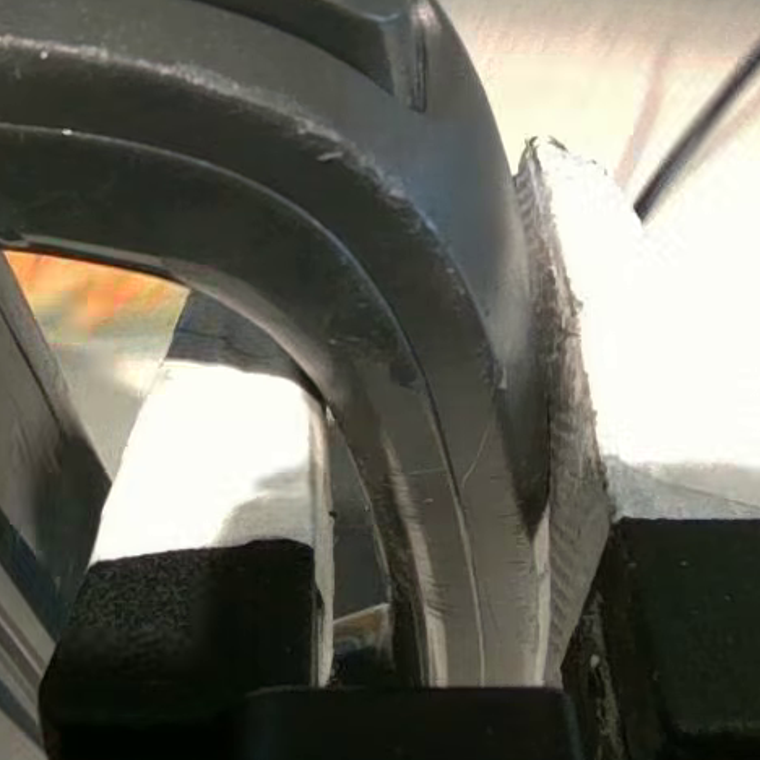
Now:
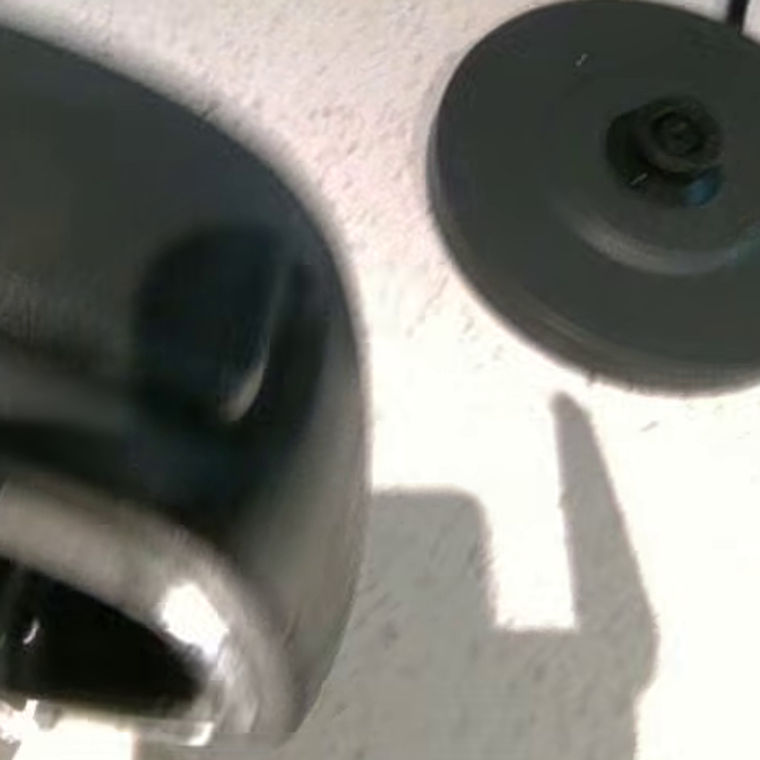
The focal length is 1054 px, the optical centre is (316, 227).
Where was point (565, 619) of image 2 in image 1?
out of view
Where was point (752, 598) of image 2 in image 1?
out of view
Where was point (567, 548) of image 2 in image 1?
out of view
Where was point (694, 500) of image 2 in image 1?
out of view
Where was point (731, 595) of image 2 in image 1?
out of view
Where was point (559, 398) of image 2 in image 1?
out of view
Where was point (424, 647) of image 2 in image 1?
out of view
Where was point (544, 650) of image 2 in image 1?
out of view
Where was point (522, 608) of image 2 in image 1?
out of view
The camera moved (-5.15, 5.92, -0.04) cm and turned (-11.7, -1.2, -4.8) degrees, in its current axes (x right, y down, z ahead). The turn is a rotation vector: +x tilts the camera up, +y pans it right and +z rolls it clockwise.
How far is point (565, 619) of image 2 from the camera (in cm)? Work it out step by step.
In image 1: out of view, so can't triangulate
Depth by eye ~ 27.0 cm
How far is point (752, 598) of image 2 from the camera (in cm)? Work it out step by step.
In image 1: out of view, so can't triangulate
Depth by eye ~ 27.6 cm
